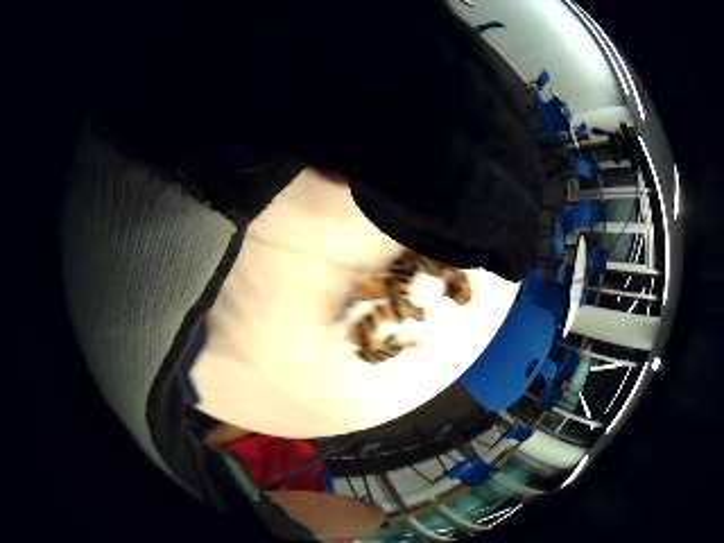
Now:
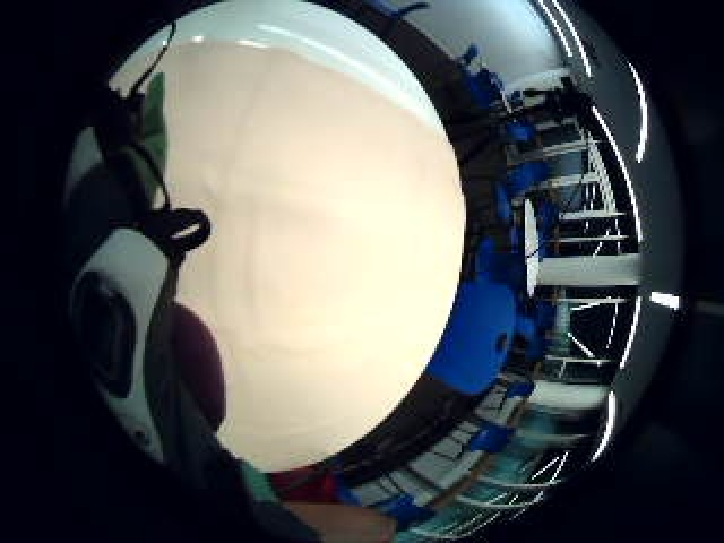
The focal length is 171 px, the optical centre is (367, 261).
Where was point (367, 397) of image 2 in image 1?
[424, 372]
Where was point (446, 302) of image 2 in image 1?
[506, 305]
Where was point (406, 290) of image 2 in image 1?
[483, 280]
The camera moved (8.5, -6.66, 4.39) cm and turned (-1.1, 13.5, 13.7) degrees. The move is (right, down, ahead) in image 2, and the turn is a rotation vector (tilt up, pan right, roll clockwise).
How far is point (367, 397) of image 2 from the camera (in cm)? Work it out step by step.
Same point in image 1: (424, 372)
Lens distortion: too large to triangulate
Depth by eye: about 25.8 cm
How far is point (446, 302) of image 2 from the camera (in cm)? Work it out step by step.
Same point in image 1: (506, 305)
Lens distortion: too large to triangulate
Depth by eye: about 36.8 cm
